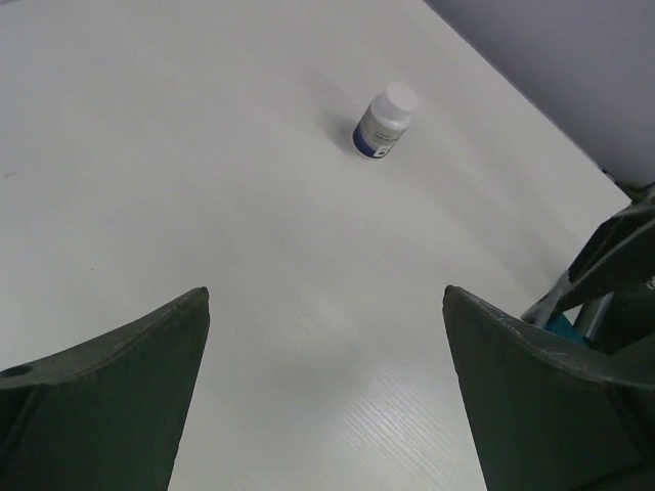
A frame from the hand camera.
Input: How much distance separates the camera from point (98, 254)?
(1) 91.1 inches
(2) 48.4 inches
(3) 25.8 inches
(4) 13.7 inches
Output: (4) 13.7 inches
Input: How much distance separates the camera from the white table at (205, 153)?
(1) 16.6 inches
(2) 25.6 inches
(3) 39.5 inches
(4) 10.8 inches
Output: (1) 16.6 inches
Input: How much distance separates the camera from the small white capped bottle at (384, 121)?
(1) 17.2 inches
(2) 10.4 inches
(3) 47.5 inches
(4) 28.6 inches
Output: (1) 17.2 inches
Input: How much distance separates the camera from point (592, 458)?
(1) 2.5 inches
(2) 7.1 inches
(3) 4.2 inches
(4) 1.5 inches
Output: (1) 2.5 inches
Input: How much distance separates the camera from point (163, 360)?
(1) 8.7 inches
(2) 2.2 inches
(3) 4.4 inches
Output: (3) 4.4 inches
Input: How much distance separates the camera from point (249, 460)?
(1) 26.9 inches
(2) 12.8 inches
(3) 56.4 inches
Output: (2) 12.8 inches
